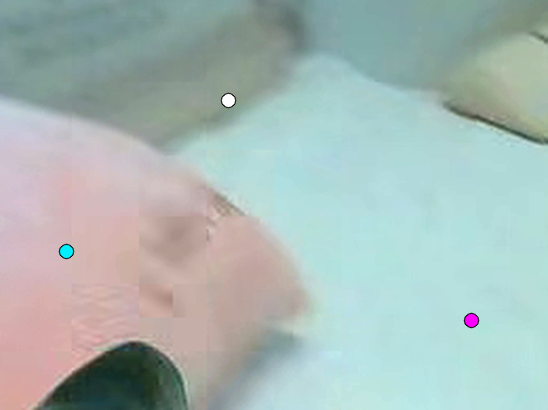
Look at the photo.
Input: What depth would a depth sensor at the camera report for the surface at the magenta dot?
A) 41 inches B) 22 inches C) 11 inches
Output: B
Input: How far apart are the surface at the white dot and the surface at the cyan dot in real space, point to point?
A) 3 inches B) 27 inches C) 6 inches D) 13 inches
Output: B
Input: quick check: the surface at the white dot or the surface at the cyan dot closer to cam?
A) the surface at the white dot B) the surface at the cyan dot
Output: B
